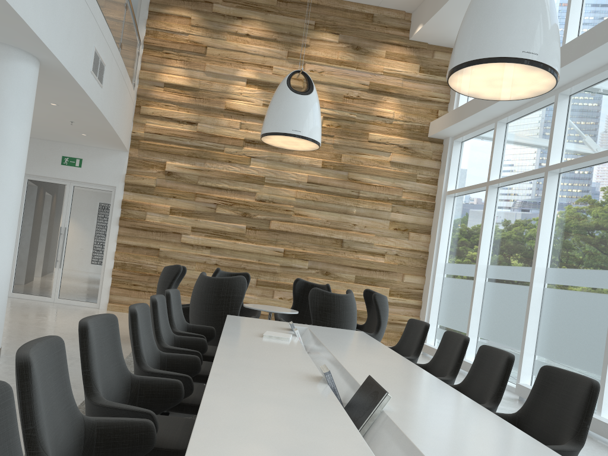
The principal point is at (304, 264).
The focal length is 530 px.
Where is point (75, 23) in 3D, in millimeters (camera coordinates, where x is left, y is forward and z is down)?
(2461, 5661, -2591)

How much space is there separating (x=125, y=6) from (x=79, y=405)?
650 cm

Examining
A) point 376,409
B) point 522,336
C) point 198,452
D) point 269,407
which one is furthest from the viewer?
point 522,336

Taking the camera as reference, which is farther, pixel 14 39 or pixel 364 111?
pixel 364 111

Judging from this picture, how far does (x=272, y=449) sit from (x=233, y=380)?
0.96m

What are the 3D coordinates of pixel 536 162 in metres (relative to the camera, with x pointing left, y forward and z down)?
(-3.48, 7.88, -1.53)

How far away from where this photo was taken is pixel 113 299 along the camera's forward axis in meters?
10.2

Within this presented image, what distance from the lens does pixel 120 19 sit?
790 centimetres

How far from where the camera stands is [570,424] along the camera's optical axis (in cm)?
287

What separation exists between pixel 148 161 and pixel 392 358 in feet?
25.1

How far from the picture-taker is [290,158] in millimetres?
10414

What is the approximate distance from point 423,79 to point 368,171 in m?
2.18

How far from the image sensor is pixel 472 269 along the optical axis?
932 cm

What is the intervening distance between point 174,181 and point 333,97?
3.58 m

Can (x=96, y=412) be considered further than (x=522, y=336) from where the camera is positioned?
No

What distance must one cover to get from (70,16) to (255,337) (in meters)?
3.96

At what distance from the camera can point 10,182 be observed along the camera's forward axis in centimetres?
523

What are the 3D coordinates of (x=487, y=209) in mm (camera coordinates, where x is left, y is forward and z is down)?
(-3078, 8848, -927)

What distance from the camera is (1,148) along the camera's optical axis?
511 centimetres

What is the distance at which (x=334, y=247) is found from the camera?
10516 mm

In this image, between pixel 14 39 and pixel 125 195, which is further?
pixel 125 195

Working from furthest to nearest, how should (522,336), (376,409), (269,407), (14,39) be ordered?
(522,336) → (14,39) → (376,409) → (269,407)

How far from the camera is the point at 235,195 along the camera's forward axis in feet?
34.0
